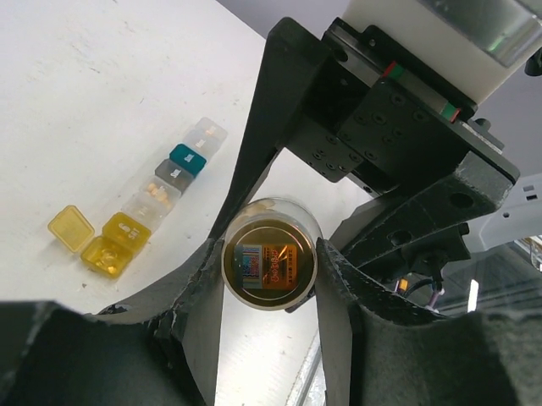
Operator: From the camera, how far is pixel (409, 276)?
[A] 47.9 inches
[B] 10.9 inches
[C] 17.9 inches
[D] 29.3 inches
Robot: C
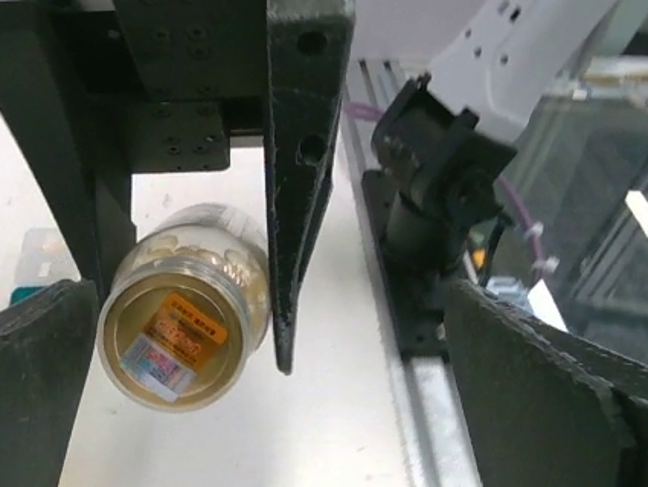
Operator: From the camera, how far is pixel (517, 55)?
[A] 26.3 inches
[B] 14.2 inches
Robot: B
